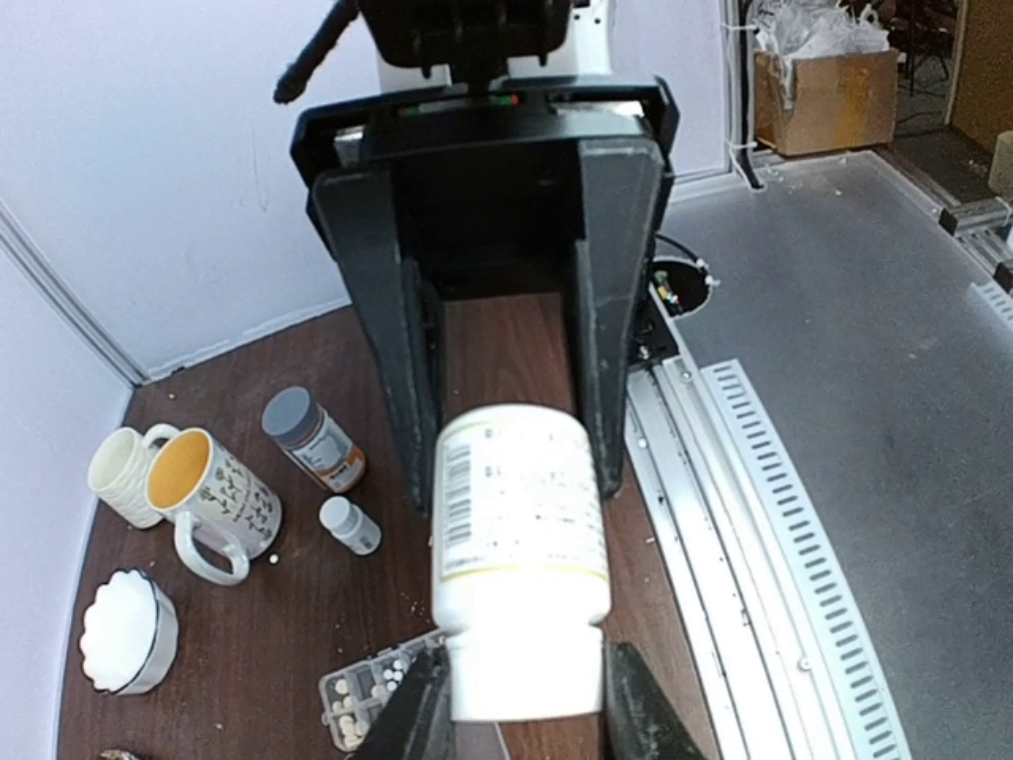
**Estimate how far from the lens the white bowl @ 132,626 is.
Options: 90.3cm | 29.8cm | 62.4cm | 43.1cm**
43.1cm

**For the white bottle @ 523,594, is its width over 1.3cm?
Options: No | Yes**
Yes

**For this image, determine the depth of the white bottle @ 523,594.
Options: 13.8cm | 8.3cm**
8.3cm

